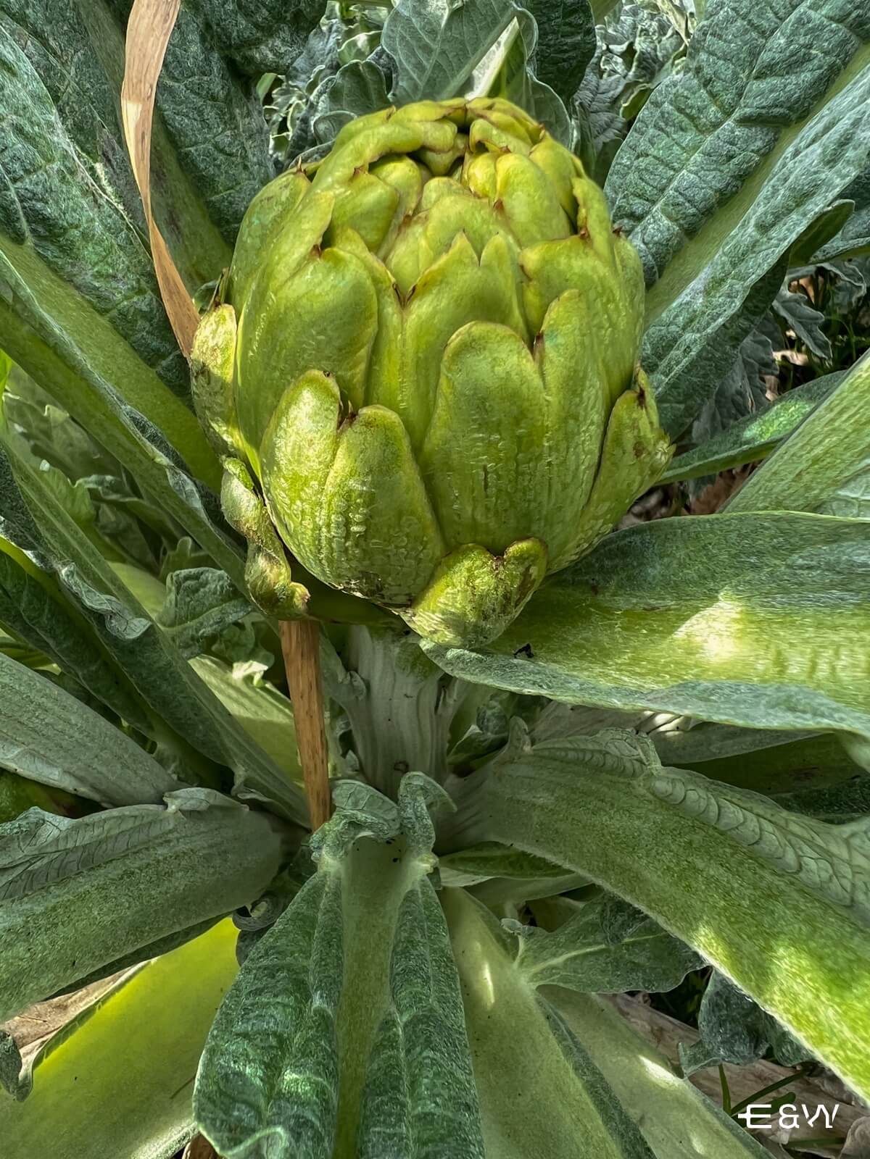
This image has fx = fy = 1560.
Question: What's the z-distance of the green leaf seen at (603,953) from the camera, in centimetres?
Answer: 39.1cm

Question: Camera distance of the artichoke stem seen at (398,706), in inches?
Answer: 17.0in

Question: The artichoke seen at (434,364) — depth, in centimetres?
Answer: 31.5cm

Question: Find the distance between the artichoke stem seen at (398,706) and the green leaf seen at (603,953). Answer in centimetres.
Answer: 8.9cm

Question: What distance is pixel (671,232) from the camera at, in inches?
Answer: 16.8in

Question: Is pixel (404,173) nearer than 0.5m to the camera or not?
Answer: yes

